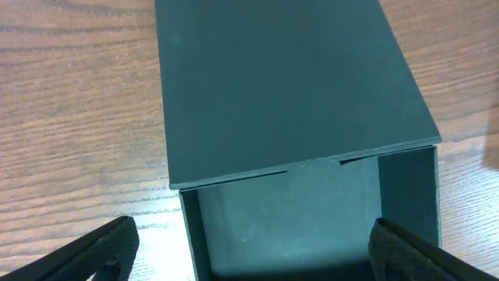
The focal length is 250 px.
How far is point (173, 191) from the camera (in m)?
0.252
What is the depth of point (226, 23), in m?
0.215
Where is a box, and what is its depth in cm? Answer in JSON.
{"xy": [302, 132], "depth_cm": 18.3}
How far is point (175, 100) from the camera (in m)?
0.189
